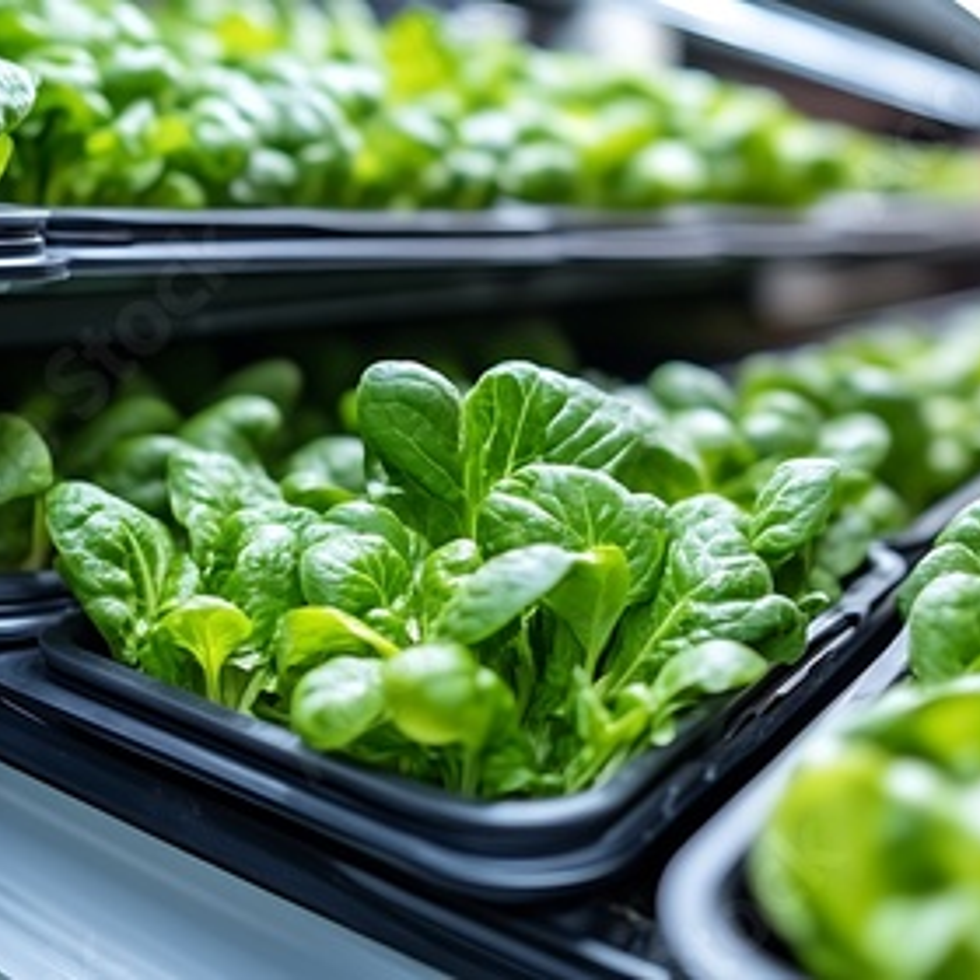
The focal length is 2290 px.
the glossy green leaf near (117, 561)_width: 0.037 m.
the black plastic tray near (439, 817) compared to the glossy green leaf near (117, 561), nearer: The black plastic tray.
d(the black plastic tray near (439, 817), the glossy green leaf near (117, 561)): 0.167 m.
